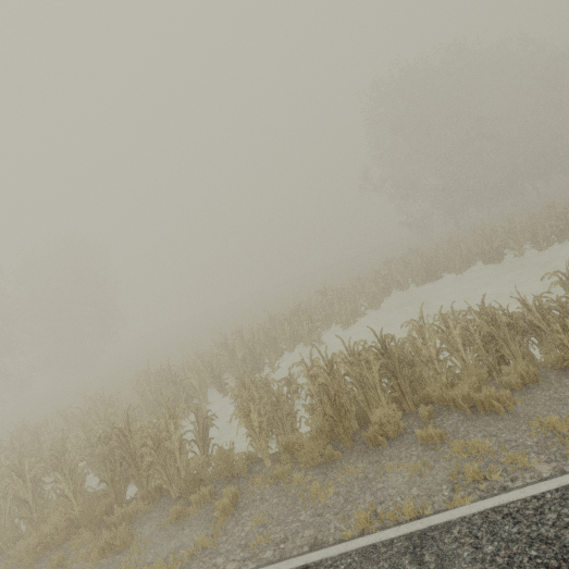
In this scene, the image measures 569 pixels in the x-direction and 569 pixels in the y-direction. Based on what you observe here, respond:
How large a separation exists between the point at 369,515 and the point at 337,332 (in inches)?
530

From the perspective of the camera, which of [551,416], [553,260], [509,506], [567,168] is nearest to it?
[509,506]

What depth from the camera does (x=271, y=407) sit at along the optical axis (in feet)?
30.0

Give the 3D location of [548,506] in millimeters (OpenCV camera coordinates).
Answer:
(3081, 2592, 4303)

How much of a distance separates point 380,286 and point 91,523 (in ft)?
53.9

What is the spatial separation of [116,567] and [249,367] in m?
8.59

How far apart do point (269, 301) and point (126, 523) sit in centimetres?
3205

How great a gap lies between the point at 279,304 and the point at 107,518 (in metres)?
26.5

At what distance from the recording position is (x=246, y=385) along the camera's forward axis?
1028 cm

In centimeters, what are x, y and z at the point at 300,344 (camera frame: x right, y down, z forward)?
(82, 314, 1851)

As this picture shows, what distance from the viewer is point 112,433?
351 inches

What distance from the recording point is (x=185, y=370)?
1493cm

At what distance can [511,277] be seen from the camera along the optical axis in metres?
17.3

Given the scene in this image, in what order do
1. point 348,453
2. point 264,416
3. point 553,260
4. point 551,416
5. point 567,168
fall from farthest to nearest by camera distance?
point 567,168
point 553,260
point 264,416
point 348,453
point 551,416

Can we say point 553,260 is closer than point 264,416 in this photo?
No

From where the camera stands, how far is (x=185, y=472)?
752 centimetres

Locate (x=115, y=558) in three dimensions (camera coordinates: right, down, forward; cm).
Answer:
(-313, 506, 647)

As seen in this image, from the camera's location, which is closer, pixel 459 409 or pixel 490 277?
pixel 459 409

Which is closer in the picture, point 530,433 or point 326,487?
point 530,433

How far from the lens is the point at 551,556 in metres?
3.74
